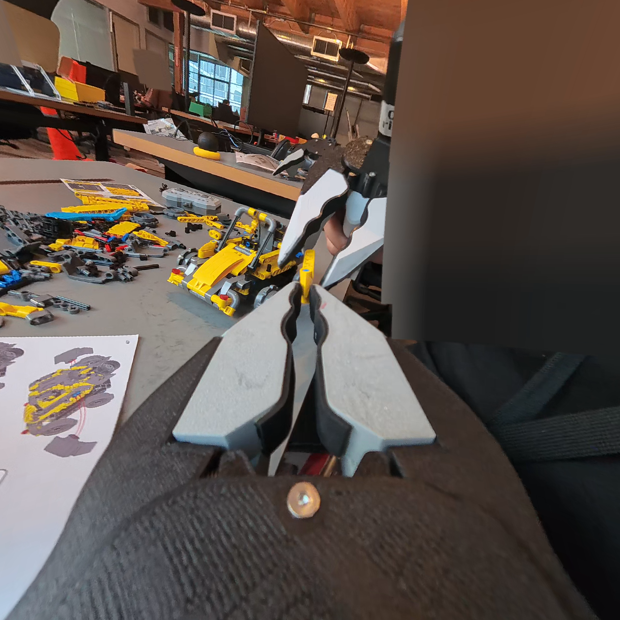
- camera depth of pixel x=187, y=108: 4006 millimeters
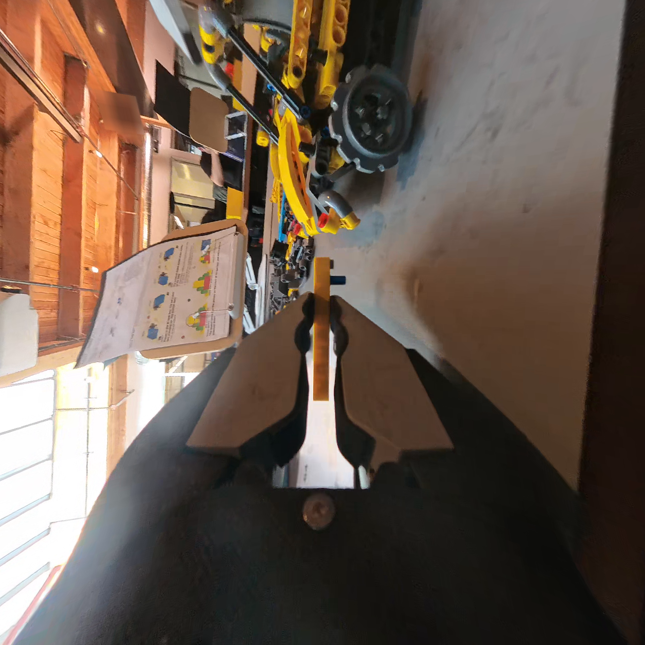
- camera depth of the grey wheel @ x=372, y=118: 118 millimeters
